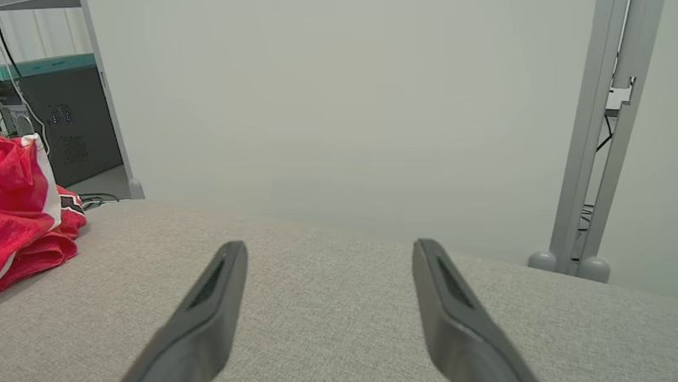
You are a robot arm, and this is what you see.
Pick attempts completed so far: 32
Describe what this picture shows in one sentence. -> A robot gripper's two grey fingers reach over a mostly empty beige-grey surface, with a crumpled red and white item on the left and pale panels behind.
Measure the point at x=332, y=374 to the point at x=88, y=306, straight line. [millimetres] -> About 225 millimeters
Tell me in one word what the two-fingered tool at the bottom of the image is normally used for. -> Gripping
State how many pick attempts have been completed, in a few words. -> 32 pick attempts
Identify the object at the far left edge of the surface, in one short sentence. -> It is a crumpled red and white item that looks like fabric.
